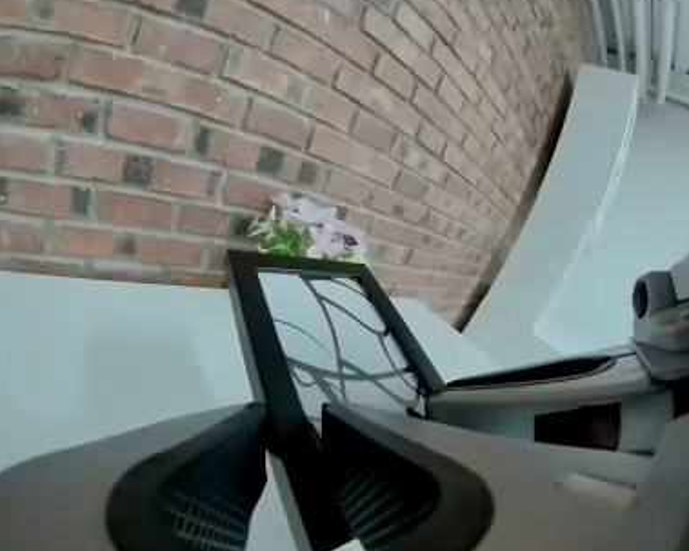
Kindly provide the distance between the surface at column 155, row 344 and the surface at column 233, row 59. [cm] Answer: 38.2 cm
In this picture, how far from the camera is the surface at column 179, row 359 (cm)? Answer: 26.4 cm
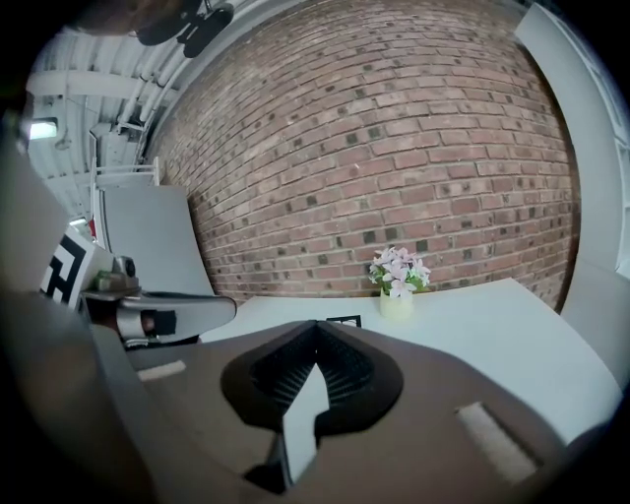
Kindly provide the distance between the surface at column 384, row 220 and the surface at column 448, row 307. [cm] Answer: 34.3 cm
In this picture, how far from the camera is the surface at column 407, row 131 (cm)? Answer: 36.0 cm
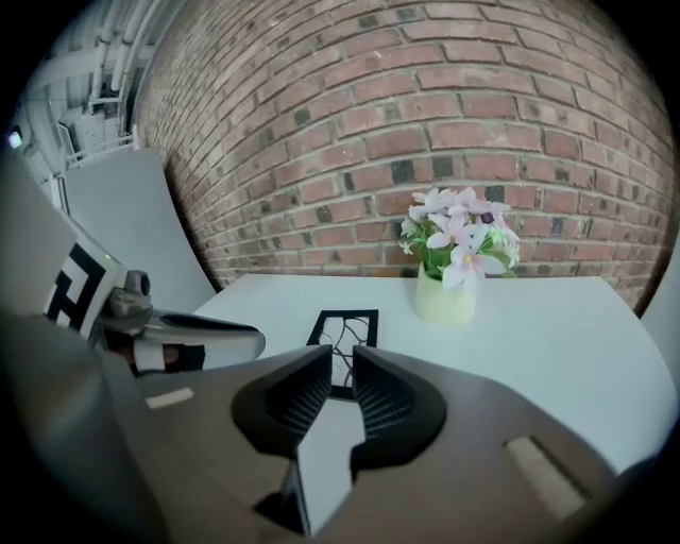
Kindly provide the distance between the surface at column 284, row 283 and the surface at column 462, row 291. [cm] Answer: 43.9 cm
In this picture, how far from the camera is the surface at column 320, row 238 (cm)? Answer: 41.0 cm
